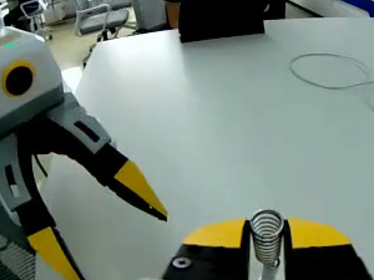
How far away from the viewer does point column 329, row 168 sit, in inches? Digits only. 11.1
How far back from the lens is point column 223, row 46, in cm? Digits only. 58.9
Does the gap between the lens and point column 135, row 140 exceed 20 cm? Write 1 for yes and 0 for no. 1
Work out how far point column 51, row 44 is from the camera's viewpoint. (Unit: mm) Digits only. 3153
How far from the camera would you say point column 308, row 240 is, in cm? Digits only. 8.8
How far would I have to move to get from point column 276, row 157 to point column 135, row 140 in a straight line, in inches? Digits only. 7.6
